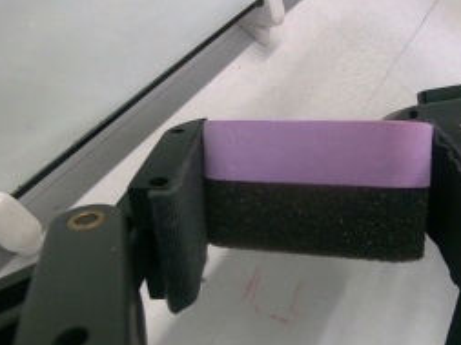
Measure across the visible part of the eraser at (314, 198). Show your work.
Physical size ≈ 3.3 cm
Endpoints: (314, 121), (314, 254)
Apparent size = 254 - 121 = 133 px
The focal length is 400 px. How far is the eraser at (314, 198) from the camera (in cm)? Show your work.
Distance = focal length · physical size / apparent size = 400 · 3.3 / 133 = 9.9 cm
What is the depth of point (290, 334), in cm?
18.0
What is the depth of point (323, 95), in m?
0.250
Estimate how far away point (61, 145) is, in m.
0.139
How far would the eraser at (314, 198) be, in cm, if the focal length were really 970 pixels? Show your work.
Distance = focal length · physical size / apparent size = 970 · 3.3 / 133 = 24.1 cm
